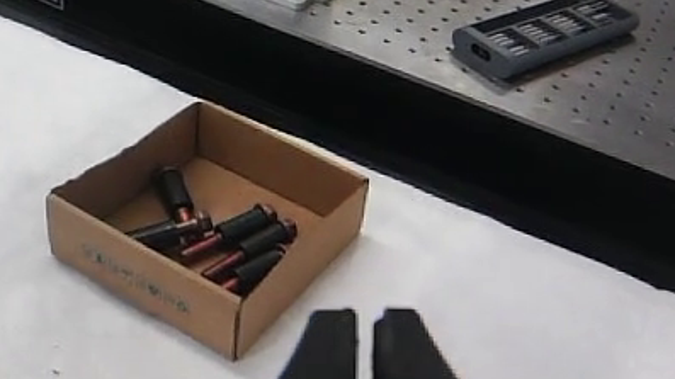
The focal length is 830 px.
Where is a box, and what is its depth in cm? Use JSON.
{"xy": [141, 265], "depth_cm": 49.5}
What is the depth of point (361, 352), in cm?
10.0
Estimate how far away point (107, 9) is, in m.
0.805
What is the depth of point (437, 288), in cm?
56.8
